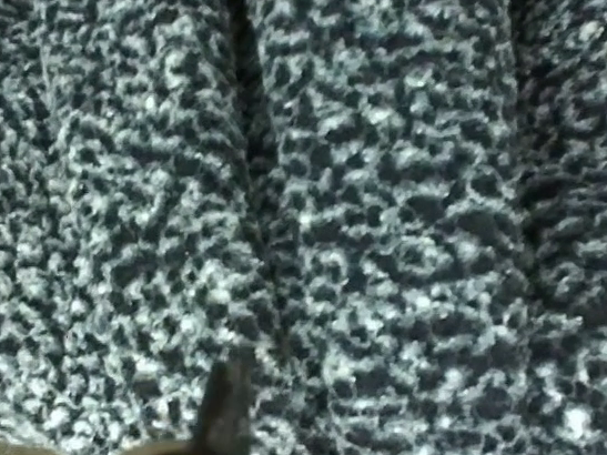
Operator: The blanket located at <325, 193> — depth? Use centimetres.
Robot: 29cm
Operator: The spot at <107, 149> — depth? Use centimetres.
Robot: 32cm
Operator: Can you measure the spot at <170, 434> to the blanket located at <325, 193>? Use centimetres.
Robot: 11cm
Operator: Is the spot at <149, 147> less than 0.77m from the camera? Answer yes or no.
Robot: yes
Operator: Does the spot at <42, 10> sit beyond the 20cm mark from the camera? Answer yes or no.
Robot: yes
